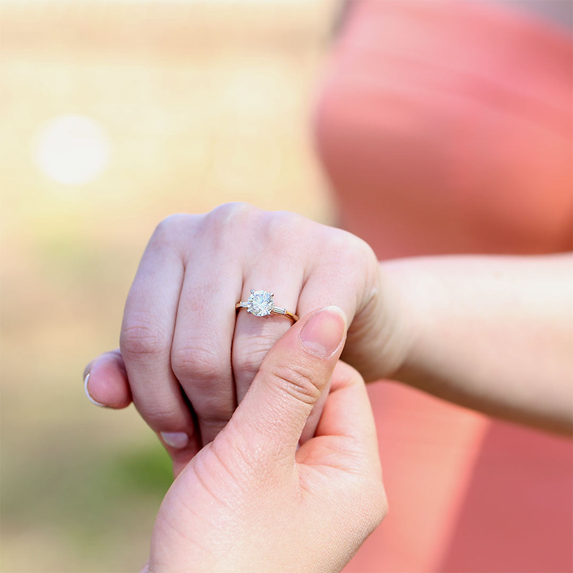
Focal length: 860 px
Length of the ring setting @ (264,305)? Reply in plain English.
From one end to the other, the ring setting @ (264,305) is roughly 0.019 m.
